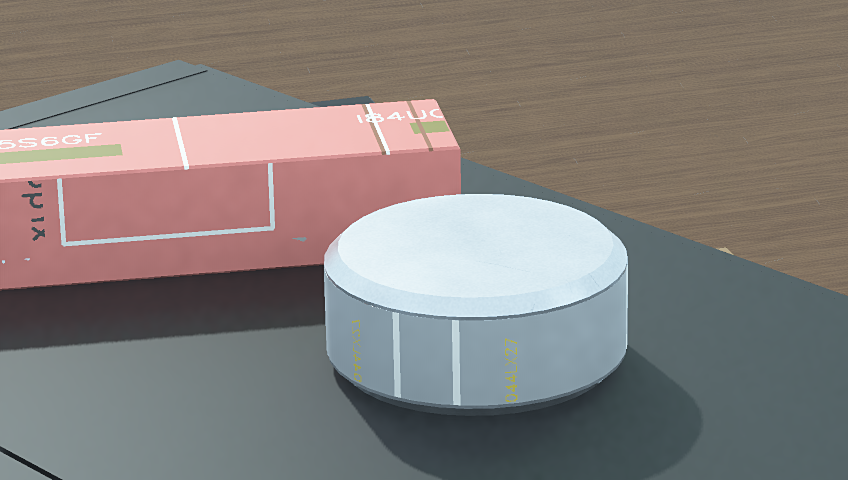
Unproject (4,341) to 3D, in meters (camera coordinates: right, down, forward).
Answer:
(-0.121, 0.029, 0.870)

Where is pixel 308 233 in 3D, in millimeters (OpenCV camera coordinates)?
(-35, -2, 913)

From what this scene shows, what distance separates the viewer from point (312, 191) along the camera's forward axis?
0.908 meters

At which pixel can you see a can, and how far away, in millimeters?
(476, 304), 803 millimeters

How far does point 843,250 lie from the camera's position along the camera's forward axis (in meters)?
3.910

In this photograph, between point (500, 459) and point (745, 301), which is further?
point (745, 301)

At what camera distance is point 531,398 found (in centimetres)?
81.3

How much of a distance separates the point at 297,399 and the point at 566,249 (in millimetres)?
85

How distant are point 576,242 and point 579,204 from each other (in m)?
0.124

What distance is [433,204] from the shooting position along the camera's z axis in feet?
2.847

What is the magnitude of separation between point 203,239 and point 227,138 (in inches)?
1.34

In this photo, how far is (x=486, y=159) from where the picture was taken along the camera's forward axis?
4250 millimetres

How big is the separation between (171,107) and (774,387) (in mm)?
305

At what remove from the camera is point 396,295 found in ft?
2.655

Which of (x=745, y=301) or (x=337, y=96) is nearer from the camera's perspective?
(x=745, y=301)

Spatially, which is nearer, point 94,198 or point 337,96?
point 94,198

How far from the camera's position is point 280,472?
2.583 feet

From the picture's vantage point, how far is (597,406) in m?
0.821
